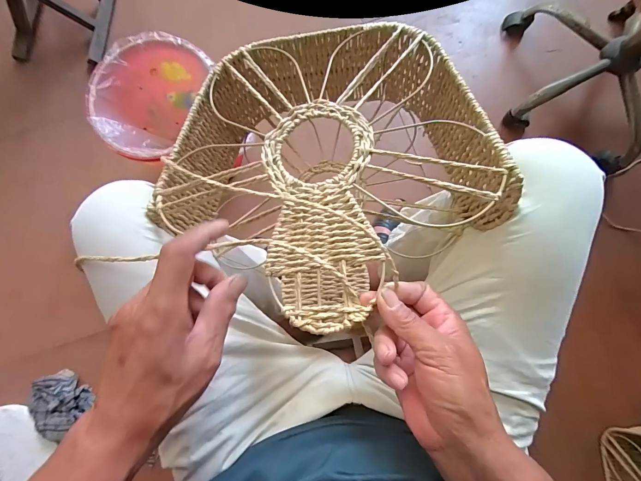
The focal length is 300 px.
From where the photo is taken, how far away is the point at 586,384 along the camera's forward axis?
2.418 feet

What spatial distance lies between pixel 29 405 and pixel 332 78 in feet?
3.22

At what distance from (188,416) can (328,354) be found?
0.563 ft

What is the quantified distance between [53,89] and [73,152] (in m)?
0.16

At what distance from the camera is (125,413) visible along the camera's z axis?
7.89 inches

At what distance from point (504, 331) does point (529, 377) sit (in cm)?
5.4

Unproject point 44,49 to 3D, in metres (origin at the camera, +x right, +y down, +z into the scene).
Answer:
(-0.800, -0.554, 0.873)

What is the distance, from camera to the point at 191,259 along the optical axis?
0.22 metres

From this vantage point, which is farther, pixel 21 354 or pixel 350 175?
pixel 21 354

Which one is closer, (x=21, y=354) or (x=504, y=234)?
(x=504, y=234)

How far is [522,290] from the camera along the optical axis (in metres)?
0.30

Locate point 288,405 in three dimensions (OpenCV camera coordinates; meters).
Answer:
(-0.035, 0.182, 0.332)

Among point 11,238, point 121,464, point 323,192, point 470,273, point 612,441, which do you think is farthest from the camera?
point 11,238

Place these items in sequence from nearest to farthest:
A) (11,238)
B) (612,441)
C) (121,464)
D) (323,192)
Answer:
1. (121,464)
2. (323,192)
3. (612,441)
4. (11,238)

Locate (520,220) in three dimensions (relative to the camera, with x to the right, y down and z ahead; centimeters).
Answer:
(19.1, -1.9, 28.8)

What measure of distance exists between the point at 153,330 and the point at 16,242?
0.90 metres

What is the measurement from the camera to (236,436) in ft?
1.05

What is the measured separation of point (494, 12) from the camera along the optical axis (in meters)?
0.85

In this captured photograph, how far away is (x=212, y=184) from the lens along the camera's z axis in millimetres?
317

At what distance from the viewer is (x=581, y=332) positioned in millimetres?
742

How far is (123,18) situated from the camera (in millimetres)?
1050

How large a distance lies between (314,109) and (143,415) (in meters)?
0.31
